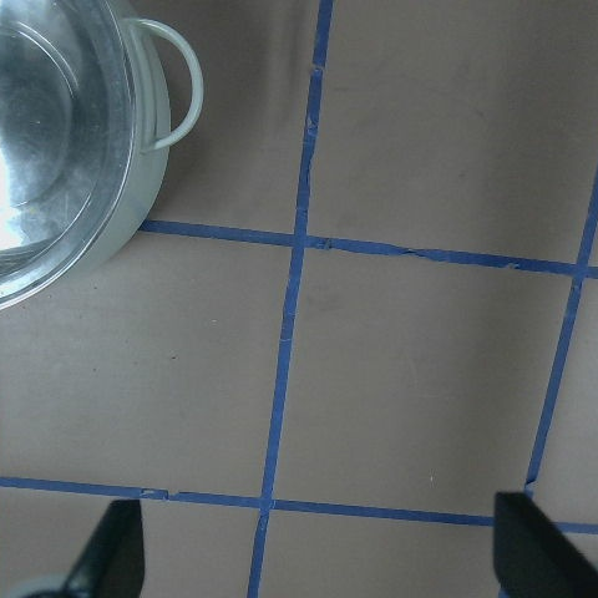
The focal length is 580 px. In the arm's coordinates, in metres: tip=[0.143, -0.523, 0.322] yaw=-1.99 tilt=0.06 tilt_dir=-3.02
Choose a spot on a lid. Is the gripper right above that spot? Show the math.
Lid: pixel (1, 99)
Going straight down, the gripper lands at: (275, 307)
Offset right in the picture ≈ -0.171 m
Offset up in the picture ≈ 0.153 m
Picture right, in the arm's axes = (cos(yaw), sin(yaw)) = (cos(-1.99), sin(-1.99)) = (-0.407, -0.913)
Picture up, in the arm's axes = (-sin(yaw), cos(yaw)) = (0.913, -0.407)
Move = offset right * picture right + offset up * picture up = -0.171 * (-0.407, -0.913) + 0.153 * (0.913, -0.407) = (0.209, 0.094) m
Target = tip + move = (0.143, -0.523) + (0.209, 0.094) = (0.352, -0.429) m
Length of the move = sqrt(0.209^2 + 0.094^2) = 0.229 m
Lined up (within 0.02 m)? 0.229 >= 0.02, so no
